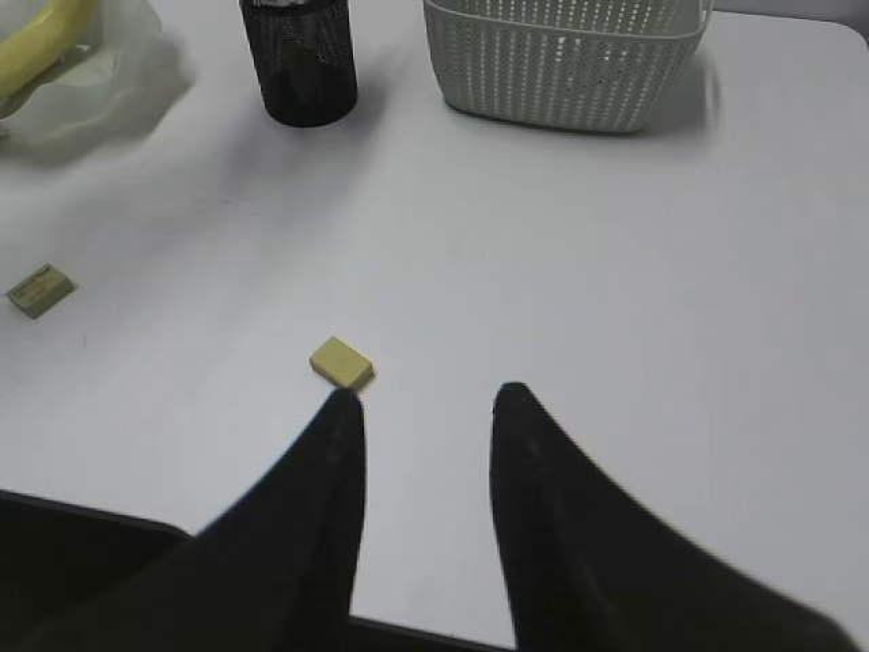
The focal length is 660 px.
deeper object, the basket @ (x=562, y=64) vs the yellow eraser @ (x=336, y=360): The basket
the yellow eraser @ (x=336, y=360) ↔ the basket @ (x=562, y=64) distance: 10 inches
